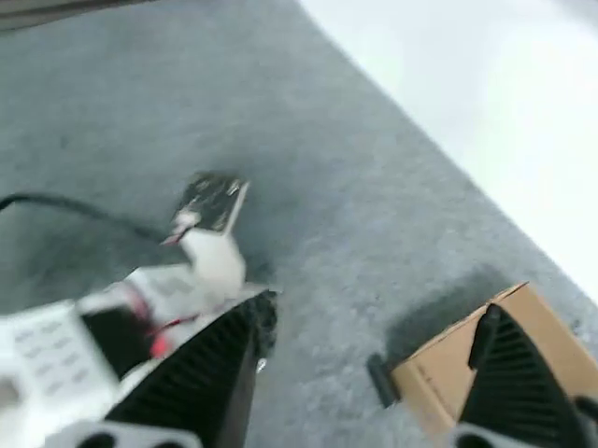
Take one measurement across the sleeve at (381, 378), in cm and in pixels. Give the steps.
Actual size ≈ 4.5 cm
Endpoints: (371, 354), (392, 403)
Size in the image = √((392 - 371)² + (403 - 354)²) = 53 px
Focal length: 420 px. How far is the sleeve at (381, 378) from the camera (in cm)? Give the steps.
Depth = focal length × actual size / size in the image = 420 × 4.5 / 53 = 35.7 cm
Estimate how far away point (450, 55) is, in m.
0.48
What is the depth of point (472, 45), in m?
0.45
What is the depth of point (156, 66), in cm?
52.8
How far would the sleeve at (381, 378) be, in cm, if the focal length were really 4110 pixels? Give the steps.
Depth = focal length × actual size / size in the image = 4110 × 4.5 / 53 = 349.0 cm
